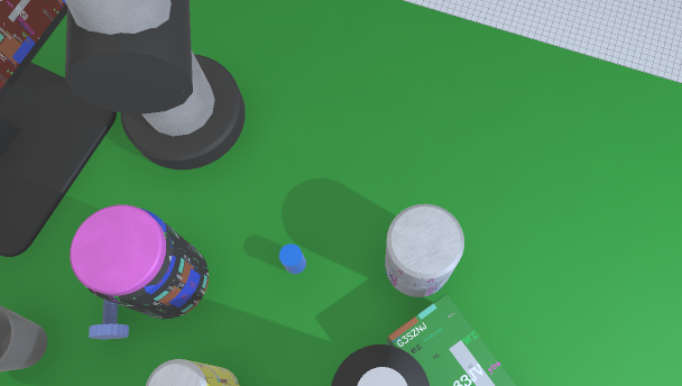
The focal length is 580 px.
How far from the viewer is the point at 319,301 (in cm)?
64.1

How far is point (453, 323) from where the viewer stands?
21.69 inches

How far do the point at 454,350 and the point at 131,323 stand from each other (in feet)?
1.157

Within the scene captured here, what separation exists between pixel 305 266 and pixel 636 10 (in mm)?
1430

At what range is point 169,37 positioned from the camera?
1.720 ft

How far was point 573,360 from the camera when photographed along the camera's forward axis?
60.3cm

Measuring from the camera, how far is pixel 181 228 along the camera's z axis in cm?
67.9

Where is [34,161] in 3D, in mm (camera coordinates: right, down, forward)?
(-360, -37, 707)

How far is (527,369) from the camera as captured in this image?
0.603 m

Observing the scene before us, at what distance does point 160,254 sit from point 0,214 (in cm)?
28.6

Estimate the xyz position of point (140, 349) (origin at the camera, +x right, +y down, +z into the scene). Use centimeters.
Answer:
(-21.6, 17.0, 63.4)

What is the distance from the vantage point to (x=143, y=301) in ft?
1.777

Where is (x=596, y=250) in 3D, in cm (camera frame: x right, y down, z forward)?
(28.9, 6.6, 64.2)

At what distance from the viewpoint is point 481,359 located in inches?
21.18

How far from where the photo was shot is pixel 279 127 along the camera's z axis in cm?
71.6
